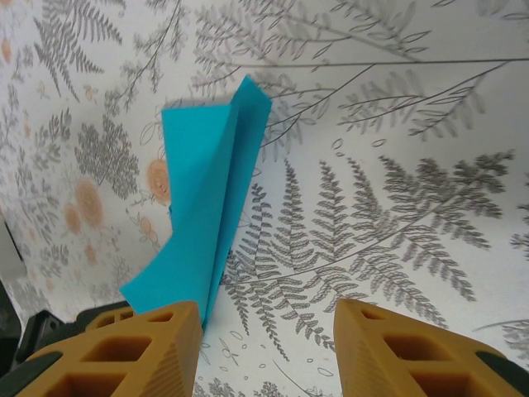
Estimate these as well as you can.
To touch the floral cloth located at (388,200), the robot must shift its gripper 48 millimetres right, 15 millimetres up and 45 millimetres forward.
